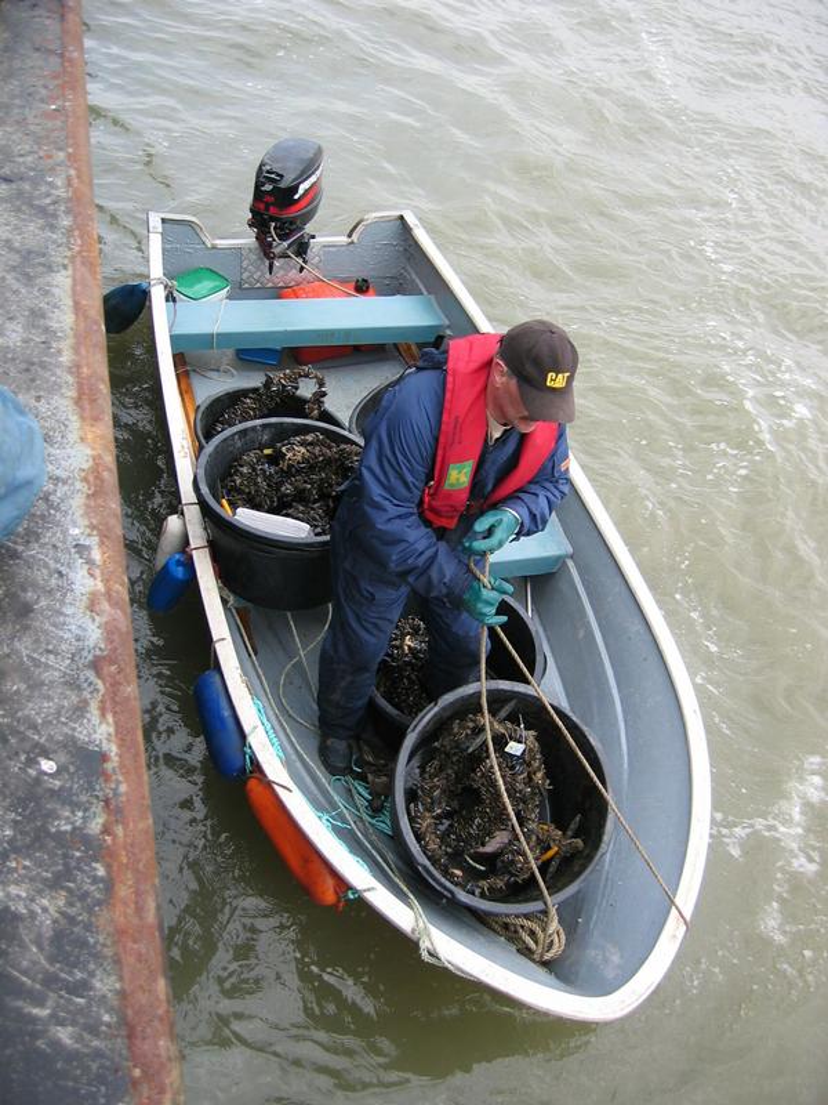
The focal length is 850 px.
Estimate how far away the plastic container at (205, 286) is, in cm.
546.5
